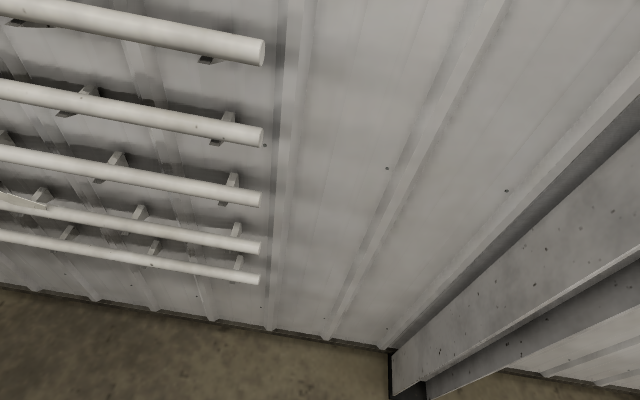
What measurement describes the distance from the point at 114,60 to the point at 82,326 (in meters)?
1.561

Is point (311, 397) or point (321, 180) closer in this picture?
point (321, 180)

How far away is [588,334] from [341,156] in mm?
1382

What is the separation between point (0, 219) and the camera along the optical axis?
120.6 centimetres

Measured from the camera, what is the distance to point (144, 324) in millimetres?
1708

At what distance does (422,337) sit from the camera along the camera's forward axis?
141.7 centimetres

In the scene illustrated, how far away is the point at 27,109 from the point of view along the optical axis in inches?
30.49

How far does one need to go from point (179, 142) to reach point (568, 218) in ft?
3.089

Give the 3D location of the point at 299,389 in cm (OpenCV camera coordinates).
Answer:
(-10.1, 93.5, 162.0)

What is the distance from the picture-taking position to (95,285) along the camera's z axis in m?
1.583

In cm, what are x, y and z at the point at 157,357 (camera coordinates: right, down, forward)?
(-80.2, 77.7, 162.0)

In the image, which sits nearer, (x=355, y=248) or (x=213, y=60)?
(x=213, y=60)

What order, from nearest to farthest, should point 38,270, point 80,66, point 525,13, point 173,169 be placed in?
point 525,13, point 80,66, point 173,169, point 38,270

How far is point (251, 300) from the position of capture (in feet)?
4.941

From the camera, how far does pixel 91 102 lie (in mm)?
615

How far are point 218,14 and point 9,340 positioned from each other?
6.317ft

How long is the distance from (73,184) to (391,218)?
93.8cm

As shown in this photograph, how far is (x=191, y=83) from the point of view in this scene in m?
0.692

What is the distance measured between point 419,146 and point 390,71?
0.183 meters

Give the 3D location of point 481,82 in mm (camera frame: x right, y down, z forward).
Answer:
(305, -222, 620)

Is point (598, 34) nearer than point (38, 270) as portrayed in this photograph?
Yes

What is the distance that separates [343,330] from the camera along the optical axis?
1.656 metres

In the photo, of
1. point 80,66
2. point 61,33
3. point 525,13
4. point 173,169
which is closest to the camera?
point 525,13
